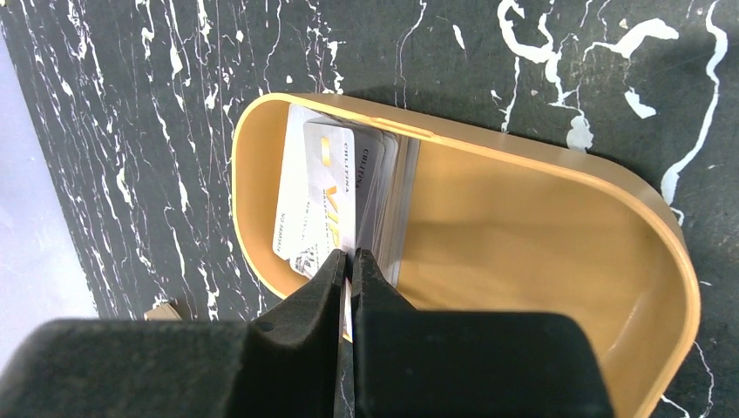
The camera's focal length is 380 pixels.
The camera sees pixel (664,311) at a depth of 11.3 centimetres.
The camera sees pixel (539,168) at a depth of 10.5 centimetres.
The camera sees pixel (331,47) at a depth of 18.9 centimetres.
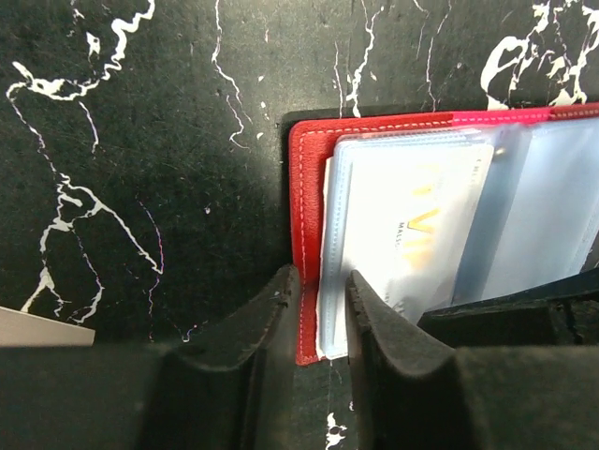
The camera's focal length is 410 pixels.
The camera sees pixel (241,216) at a depth of 13.7 centimetres.
The camera sees pixel (221,263) at a depth of 14.3 centimetres.
The camera sees pixel (89,89) at a depth of 10.8 centimetres.
